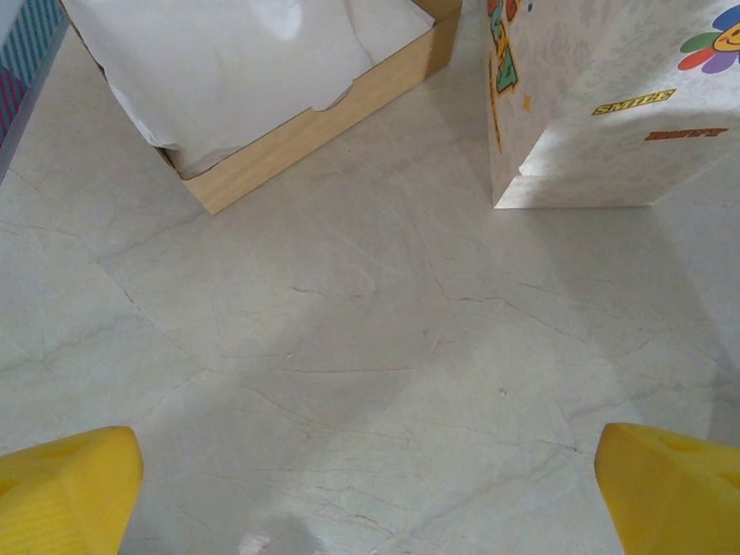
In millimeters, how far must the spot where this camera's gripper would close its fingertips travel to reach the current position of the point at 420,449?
203

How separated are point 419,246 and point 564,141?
0.114m

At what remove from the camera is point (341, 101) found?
287 mm

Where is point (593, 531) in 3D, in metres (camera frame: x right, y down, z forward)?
(0.137, 0.150, 0.267)

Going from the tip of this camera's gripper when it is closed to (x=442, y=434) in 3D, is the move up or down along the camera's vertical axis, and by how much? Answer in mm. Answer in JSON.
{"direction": "down", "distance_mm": 61}

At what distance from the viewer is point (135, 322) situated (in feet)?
0.996

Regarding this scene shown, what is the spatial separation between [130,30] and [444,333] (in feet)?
1.012

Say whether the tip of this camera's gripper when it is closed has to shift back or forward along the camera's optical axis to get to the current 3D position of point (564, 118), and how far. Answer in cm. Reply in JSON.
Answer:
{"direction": "forward", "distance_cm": 11.7}

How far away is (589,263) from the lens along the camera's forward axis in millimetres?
304

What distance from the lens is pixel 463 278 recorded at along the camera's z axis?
0.304 meters

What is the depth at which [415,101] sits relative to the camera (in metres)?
0.335

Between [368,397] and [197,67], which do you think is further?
[197,67]

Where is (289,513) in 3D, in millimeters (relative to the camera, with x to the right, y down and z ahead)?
(-45, 143, 274)

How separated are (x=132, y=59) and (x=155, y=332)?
19.3cm

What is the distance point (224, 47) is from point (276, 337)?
20.4 centimetres

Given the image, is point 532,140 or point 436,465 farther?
point 436,465

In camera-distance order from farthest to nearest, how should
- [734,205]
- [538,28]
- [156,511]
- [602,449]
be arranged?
1. [734,205]
2. [156,511]
3. [538,28]
4. [602,449]

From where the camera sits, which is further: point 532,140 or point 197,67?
point 197,67

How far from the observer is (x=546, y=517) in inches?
10.60

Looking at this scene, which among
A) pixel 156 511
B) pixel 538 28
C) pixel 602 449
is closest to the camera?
pixel 602 449

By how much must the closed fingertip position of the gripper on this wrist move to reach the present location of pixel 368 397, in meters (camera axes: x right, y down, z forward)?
(0.002, 0.040, 0.196)

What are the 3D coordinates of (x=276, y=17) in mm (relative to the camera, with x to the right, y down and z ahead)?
(-60, -181, 312)

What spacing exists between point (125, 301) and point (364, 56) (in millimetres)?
235

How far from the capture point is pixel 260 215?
0.318 metres

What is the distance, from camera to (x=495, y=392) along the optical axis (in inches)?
11.29

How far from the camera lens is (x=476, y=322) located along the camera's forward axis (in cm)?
29.7

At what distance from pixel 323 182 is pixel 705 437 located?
0.296 metres
